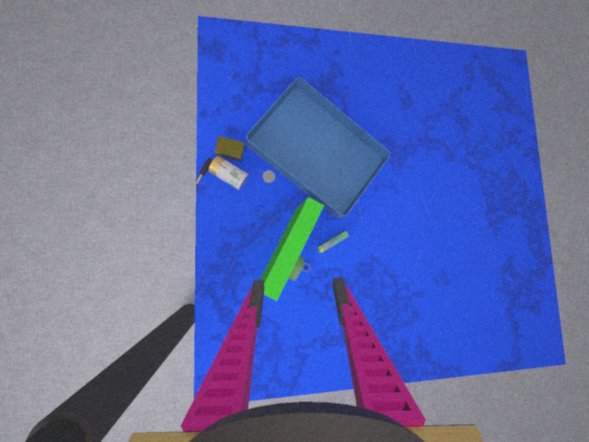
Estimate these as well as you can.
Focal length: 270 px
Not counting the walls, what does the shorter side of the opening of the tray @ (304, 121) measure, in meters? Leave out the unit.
0.16
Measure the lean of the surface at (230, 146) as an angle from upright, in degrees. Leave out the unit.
90
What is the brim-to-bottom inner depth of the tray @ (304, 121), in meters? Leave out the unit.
0.03
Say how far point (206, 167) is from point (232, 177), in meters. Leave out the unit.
0.06
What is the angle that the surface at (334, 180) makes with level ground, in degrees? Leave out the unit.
0
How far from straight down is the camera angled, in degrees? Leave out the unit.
11
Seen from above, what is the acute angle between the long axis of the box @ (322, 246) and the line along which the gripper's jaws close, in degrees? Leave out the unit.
28
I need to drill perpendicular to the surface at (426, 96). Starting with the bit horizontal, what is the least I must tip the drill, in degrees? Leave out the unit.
90
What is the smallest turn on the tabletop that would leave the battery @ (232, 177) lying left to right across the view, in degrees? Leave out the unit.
31
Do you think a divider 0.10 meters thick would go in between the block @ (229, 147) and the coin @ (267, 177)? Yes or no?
No
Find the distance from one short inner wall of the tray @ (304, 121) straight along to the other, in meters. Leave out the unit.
0.22
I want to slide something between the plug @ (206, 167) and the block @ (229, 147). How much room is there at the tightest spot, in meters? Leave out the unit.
0.01
